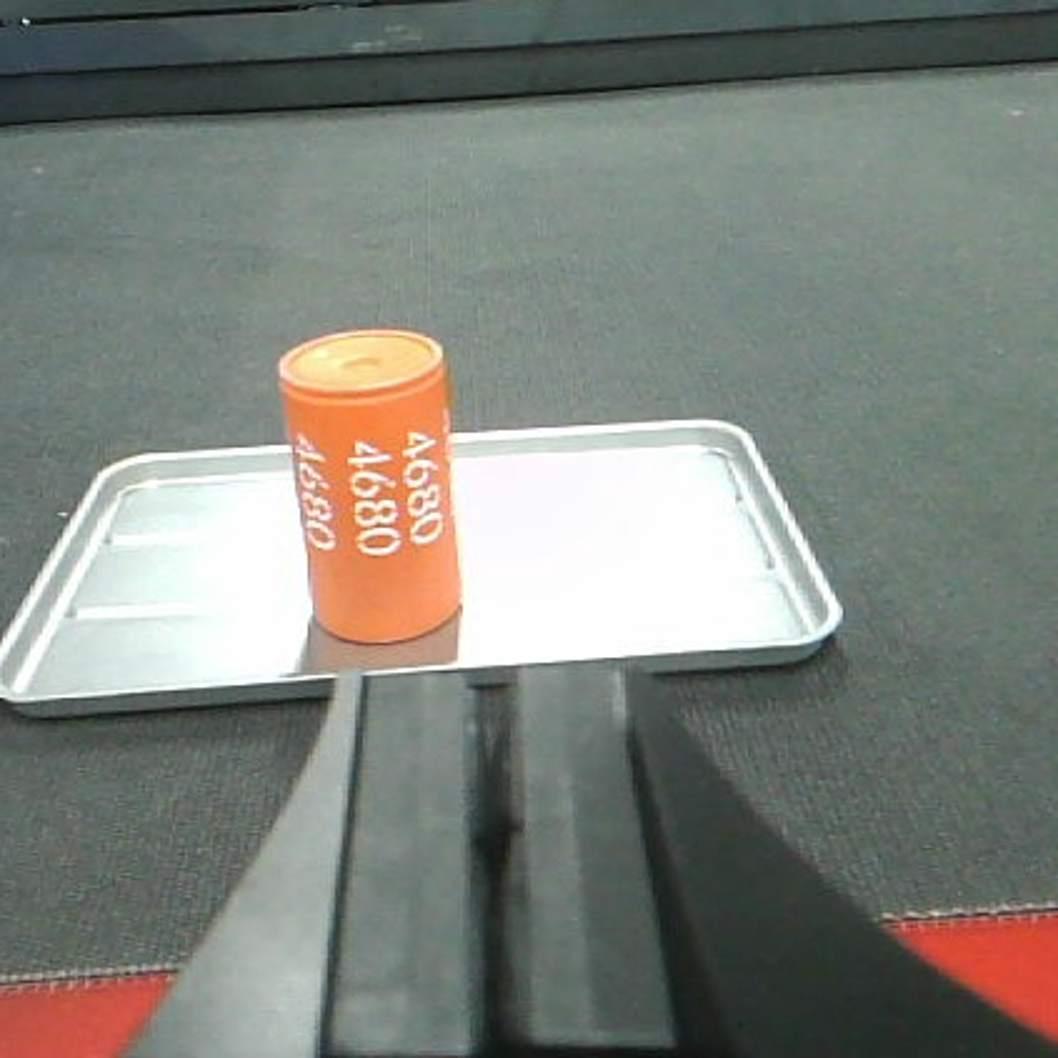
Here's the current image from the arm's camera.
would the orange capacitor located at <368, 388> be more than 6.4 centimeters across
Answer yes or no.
no

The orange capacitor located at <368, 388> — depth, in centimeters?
33.2 centimeters

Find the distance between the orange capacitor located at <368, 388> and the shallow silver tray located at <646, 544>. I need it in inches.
4.6 inches

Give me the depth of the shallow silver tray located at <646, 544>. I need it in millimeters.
400 millimeters

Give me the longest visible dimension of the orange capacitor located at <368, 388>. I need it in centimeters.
9.1 centimeters

